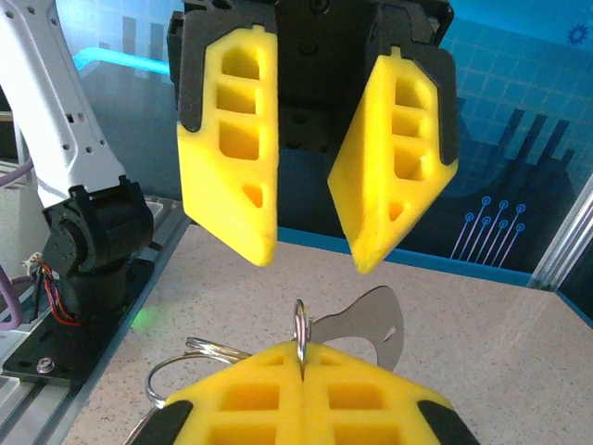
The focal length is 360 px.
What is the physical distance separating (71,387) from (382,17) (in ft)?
1.23

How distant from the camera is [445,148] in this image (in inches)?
4.18

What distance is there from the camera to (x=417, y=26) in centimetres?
11.8

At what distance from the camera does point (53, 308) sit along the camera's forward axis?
349 mm

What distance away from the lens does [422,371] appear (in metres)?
0.44

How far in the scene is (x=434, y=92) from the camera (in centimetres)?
11.1

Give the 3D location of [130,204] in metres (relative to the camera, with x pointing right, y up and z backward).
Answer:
(-0.163, 0.021, -0.350)

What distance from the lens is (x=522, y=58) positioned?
59.1 cm

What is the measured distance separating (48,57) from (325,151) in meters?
0.28

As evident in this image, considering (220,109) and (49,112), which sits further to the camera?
(49,112)

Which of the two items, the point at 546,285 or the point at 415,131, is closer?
the point at 415,131

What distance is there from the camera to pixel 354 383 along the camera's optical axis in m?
0.07

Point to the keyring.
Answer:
(300,326)

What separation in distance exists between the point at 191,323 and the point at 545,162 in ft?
2.22

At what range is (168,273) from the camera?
498 mm

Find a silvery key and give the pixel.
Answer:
[375,324]

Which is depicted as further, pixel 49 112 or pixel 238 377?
pixel 49 112

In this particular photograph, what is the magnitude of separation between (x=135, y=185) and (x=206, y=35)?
0.978ft

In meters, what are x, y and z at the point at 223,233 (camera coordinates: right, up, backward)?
(-0.020, -0.002, -0.096)
